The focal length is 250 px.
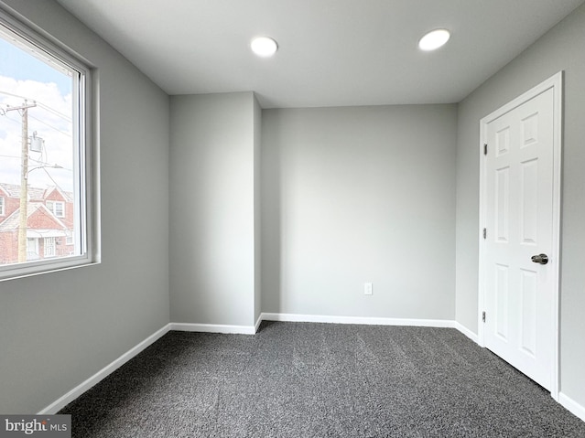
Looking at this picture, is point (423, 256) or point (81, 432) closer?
point (81, 432)

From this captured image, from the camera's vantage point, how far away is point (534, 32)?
1.72 m

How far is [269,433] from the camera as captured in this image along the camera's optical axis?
1.38m

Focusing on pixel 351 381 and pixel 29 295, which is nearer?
pixel 29 295

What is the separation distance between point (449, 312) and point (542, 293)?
1.16 metres

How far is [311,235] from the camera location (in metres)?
2.94

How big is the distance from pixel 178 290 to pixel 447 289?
296 centimetres

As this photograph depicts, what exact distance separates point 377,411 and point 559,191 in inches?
72.0

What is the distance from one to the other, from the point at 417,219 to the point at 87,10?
3264mm

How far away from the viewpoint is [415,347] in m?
2.35

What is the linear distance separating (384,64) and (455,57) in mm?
542

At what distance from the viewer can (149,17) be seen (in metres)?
1.64

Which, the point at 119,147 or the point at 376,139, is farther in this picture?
the point at 376,139

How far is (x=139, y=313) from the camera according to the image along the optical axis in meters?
2.26

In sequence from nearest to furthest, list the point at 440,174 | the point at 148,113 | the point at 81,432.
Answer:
the point at 81,432
the point at 148,113
the point at 440,174

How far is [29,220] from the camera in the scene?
148 cm

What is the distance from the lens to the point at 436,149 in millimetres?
2821

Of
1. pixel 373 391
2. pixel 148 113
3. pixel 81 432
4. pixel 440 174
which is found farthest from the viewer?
pixel 440 174

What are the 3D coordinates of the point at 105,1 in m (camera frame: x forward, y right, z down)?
(1.52, -1.13, -1.32)

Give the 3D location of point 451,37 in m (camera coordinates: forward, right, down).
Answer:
(1.78, 1.13, -1.29)

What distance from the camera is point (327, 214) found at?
9.58 feet

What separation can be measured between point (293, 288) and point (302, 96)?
2.14 m

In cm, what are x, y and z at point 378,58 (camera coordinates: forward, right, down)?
(203, 70, -130)
